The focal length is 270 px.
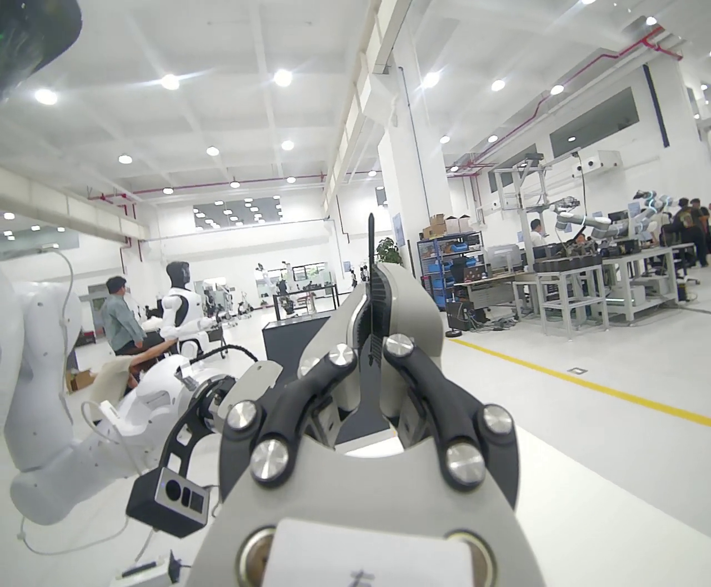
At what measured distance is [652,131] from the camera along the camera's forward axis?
158.19 inches

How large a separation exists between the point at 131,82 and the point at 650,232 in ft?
21.76

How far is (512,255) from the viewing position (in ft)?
14.13

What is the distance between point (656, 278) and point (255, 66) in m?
5.71

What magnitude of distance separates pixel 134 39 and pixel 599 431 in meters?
5.44

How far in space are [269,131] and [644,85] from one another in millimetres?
6346

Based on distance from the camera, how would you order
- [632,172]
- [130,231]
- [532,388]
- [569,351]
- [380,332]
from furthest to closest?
[130,231] > [632,172] > [569,351] > [532,388] > [380,332]

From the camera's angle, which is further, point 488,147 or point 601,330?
point 488,147

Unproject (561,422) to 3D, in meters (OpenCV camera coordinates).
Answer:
(1.248, 0.929, 1.670)

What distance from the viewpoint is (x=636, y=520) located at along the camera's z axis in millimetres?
381

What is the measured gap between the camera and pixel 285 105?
4.22m

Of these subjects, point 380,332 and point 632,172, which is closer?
point 380,332

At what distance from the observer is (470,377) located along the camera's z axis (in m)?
2.58

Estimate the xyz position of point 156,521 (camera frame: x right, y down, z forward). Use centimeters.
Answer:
(-17.5, 19.9, 19.0)

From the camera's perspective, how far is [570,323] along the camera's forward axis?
3001mm

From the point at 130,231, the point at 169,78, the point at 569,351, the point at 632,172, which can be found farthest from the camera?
the point at 130,231

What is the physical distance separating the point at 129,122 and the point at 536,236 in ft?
21.90

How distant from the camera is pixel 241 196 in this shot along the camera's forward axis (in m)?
6.45

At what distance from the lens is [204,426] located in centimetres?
28.4

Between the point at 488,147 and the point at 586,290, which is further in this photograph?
the point at 488,147

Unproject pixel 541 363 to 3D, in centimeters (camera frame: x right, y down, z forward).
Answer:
(167.5, 81.2, 255.0)

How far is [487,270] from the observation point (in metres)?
4.32

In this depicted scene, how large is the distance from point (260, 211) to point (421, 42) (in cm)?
481.6
